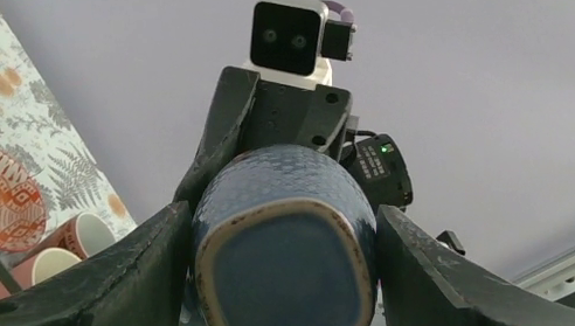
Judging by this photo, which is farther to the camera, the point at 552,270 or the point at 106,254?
the point at 552,270

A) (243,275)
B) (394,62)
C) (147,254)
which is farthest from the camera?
(394,62)

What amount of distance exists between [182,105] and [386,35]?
1.113 feet

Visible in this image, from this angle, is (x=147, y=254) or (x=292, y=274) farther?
(x=292, y=274)

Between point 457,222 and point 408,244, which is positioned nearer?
point 408,244

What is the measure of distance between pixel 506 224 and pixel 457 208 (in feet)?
0.281

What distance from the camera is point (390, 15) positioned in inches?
30.18

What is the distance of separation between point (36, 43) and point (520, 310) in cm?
87.4

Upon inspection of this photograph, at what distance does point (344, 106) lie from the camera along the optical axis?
264 millimetres

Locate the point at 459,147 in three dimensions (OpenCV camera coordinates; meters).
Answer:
(0.273, -0.024, 0.794)

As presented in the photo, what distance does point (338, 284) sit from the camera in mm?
126

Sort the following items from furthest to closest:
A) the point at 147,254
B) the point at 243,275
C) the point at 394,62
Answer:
the point at 394,62, the point at 243,275, the point at 147,254

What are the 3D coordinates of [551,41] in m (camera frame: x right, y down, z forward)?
(0.405, -0.187, 0.760)

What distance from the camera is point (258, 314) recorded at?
4.94 inches

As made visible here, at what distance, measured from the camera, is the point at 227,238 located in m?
0.123

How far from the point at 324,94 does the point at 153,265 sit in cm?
18.3

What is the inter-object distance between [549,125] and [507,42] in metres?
0.147

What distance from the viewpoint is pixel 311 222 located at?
0.124 m

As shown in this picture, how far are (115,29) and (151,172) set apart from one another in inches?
9.25

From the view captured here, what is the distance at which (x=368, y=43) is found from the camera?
2.543ft

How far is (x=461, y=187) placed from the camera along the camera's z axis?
804 mm

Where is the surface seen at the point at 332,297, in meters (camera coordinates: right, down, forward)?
(0.011, 0.033, 0.126)

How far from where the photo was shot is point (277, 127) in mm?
267
